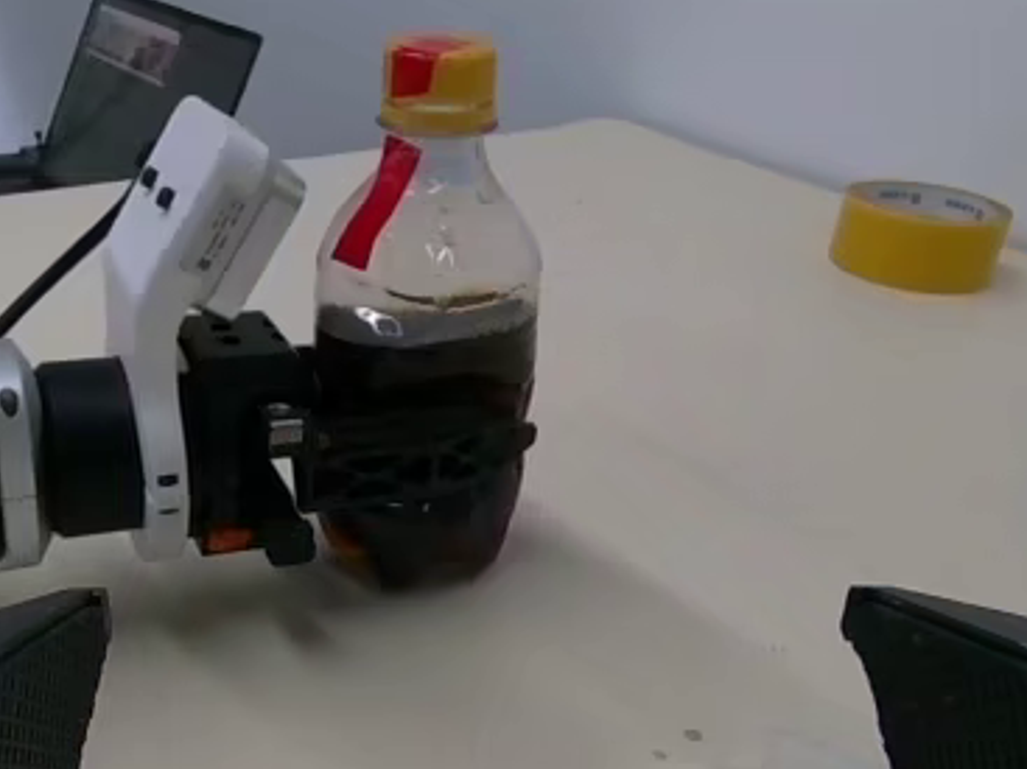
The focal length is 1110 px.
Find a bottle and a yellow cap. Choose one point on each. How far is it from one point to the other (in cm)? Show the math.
Bottle: pixel (426, 258), depth ~ 30.1 cm
Yellow cap: pixel (440, 71), depth ~ 28.5 cm
Offset in the image plane ~ 4.5 cm
Depth offset = 30.1 - 28.5 = 1.6 cm
Total distance = sqrt(offset in the image plane**2 + depth offset**2) = sqrt(4.5**2 + 1.6**2) = 4.8 cm
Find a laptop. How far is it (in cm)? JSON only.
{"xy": [146, 54], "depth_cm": 91.2}
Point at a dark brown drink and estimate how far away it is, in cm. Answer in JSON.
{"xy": [432, 362], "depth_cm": 30.6}
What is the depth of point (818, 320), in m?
0.561
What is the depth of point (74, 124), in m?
0.974
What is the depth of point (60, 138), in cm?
98.7
